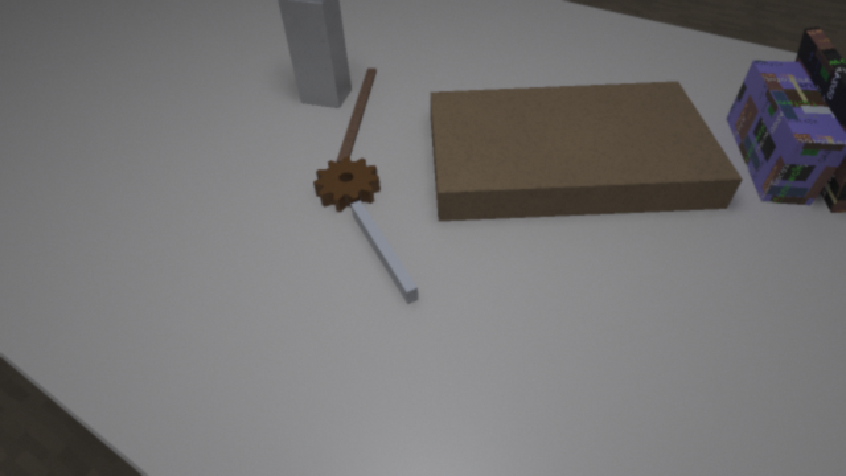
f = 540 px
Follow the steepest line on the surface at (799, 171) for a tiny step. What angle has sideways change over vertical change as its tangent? about 0 degrees
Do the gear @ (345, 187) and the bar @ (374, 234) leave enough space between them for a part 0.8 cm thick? no
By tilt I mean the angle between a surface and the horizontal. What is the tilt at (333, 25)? about 90 degrees
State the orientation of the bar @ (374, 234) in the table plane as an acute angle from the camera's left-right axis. about 62 degrees
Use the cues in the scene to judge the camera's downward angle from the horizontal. about 48 degrees
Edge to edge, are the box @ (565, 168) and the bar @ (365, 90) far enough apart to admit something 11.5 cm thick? no
